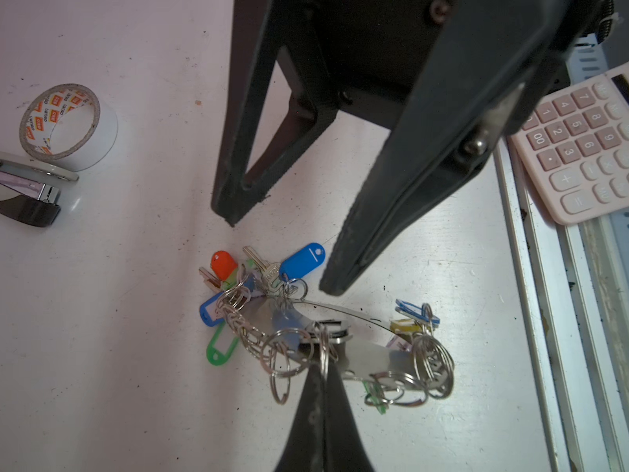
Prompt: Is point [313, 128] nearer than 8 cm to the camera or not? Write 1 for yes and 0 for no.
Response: 0

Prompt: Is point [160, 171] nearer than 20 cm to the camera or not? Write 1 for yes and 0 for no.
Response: 0

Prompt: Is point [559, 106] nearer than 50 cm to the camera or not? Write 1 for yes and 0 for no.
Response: 1

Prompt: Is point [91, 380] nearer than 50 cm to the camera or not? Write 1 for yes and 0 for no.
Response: 1

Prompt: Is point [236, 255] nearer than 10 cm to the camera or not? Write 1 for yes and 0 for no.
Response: 0

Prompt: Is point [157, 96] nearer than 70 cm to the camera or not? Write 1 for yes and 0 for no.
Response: 1

